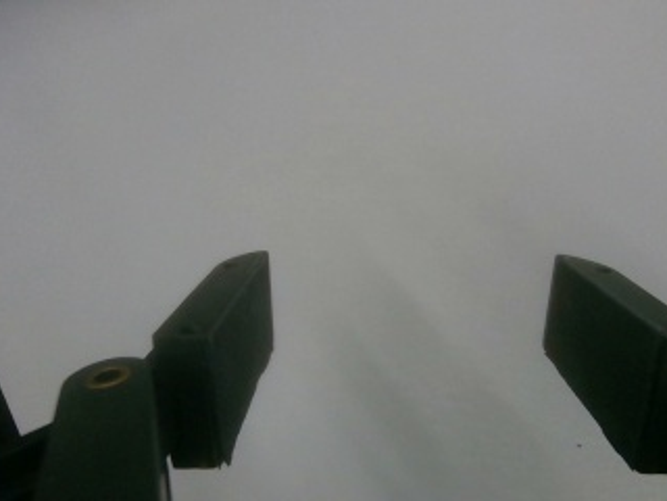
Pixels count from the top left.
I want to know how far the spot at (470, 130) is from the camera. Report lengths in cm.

23 cm

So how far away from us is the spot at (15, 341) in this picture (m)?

0.19 m

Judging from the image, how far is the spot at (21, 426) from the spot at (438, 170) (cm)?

20 cm

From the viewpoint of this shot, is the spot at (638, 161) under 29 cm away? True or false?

True

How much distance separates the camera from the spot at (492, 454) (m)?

0.16 m

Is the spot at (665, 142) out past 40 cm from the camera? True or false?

False

